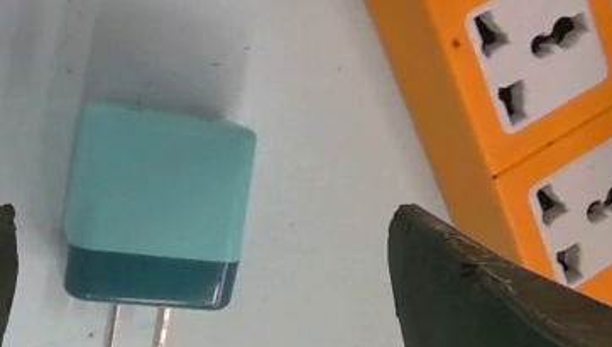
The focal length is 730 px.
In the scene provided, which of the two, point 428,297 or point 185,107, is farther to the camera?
point 185,107

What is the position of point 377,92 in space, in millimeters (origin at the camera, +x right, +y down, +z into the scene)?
(19, -23, 208)

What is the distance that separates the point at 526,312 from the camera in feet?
0.31

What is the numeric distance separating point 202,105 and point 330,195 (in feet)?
0.15

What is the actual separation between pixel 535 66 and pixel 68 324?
5.36 inches

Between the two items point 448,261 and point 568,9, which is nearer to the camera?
point 448,261

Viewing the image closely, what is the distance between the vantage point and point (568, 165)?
0.20 metres

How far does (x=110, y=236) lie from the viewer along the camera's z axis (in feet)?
0.52

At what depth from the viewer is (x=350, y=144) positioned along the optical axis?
0.682 feet

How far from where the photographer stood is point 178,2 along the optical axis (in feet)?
0.59

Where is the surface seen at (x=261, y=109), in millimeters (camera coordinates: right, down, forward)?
(-13, -17, 195)

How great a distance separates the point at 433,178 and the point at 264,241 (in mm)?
54

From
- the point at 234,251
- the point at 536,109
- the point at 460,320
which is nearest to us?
the point at 460,320

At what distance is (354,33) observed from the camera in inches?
7.94

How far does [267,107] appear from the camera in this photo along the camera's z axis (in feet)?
0.64

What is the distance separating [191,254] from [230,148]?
2.6 cm

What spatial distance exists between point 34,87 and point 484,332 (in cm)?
12.0

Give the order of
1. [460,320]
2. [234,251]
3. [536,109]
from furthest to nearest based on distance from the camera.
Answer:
[536,109] > [234,251] > [460,320]

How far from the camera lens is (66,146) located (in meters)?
0.18

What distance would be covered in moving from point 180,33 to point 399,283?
0.276 ft

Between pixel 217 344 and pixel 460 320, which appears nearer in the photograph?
pixel 460 320

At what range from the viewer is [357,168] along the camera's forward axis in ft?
0.69

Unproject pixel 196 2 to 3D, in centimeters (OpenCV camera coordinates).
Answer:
(-2.8, -4.4, 18.3)
